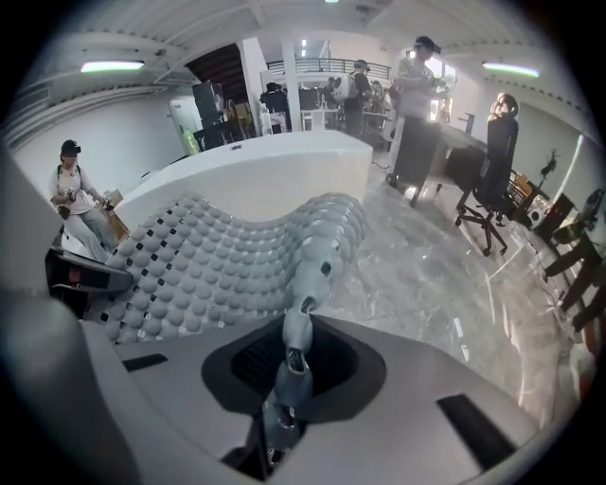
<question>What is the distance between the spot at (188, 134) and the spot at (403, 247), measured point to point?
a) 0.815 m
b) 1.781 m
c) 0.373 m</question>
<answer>b)</answer>
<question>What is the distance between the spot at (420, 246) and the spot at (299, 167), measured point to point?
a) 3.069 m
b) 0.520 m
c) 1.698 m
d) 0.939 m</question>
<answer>d)</answer>
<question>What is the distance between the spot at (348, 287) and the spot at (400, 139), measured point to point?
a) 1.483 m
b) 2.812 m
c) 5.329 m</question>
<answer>a)</answer>
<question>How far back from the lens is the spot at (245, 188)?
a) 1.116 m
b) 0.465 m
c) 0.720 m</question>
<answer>b)</answer>
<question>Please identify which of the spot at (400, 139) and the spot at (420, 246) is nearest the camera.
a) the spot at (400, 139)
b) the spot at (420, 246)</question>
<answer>b)</answer>
